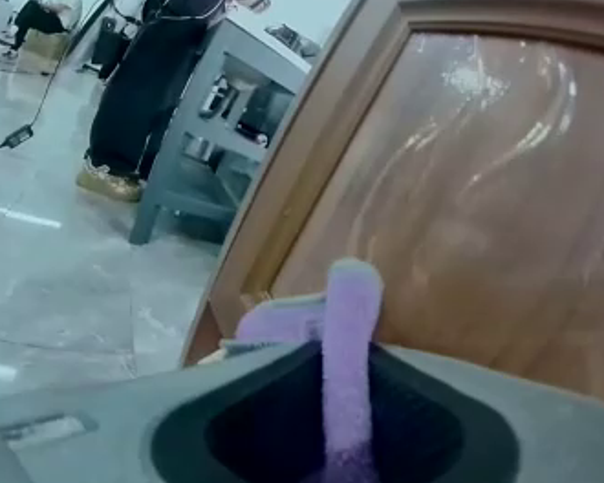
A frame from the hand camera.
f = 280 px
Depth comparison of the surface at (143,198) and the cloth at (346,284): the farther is the surface at (143,198).
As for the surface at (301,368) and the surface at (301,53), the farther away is the surface at (301,53).
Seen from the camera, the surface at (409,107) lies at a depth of 0.117 meters.
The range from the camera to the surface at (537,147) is 0.072 meters.
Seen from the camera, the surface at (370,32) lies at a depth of 0.136 meters.
